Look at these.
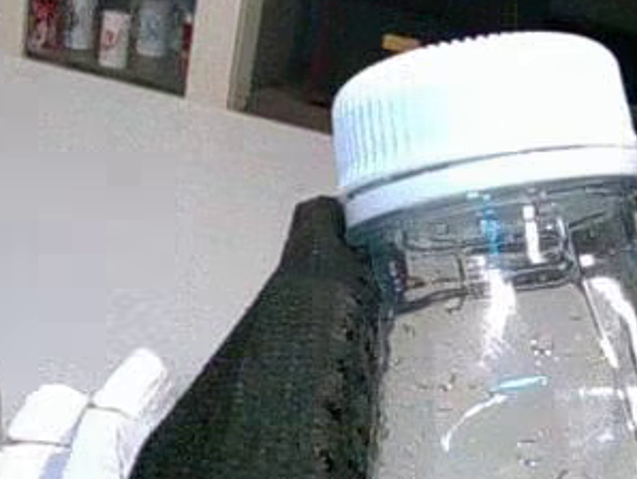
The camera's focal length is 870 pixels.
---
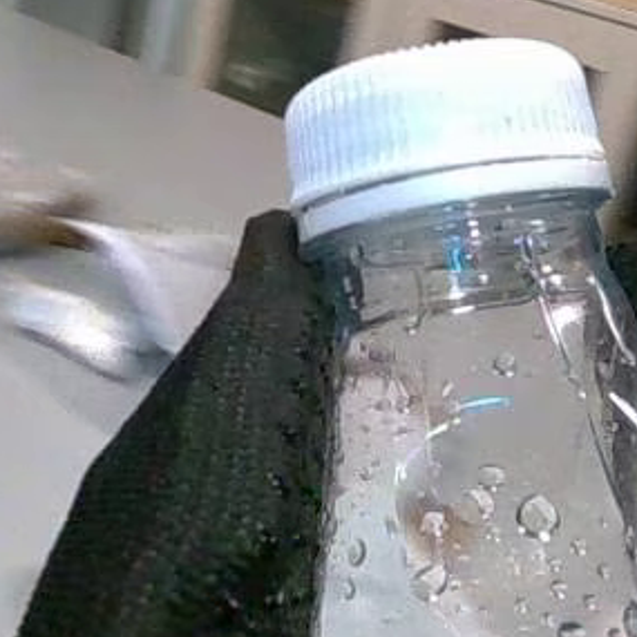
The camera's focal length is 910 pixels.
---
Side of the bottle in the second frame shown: right.
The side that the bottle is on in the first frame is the left.
